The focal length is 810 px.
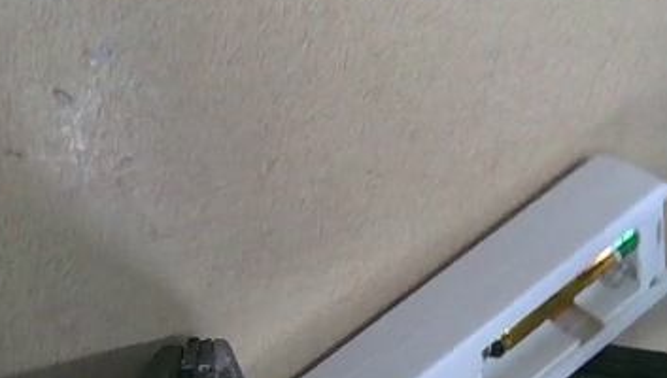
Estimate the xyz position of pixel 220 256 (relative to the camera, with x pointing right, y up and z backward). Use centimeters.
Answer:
(-2.1, -1.2, -14.7)

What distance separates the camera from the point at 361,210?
0.537 ft

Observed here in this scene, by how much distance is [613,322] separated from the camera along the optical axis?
0.191m

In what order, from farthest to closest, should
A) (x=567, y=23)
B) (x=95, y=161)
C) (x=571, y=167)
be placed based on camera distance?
(x=571, y=167), (x=567, y=23), (x=95, y=161)

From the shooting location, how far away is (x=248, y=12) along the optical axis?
0.132 metres

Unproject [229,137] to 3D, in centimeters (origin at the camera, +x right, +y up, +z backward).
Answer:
(-1.8, 0.9, -13.9)

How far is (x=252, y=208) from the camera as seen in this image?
14.8 cm

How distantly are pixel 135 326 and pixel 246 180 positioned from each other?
0.108ft

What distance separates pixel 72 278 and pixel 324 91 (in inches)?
2.16

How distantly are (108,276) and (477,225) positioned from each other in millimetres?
87

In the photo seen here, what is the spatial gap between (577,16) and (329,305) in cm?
8.0

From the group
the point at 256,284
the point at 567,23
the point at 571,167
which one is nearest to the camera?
the point at 256,284

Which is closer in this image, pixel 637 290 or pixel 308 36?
pixel 308 36

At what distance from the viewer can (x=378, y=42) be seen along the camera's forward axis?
150 mm

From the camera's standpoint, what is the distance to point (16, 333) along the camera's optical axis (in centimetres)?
12.8

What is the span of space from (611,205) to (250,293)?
8.4cm

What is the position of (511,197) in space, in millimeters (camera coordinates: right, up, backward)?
(39, -2, -190)

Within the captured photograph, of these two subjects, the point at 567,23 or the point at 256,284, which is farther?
the point at 567,23

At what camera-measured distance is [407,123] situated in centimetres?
16.2

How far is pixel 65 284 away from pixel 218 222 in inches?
1.15

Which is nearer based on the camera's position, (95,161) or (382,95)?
(95,161)

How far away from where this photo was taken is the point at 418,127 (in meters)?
0.164

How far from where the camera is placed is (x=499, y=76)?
172 mm
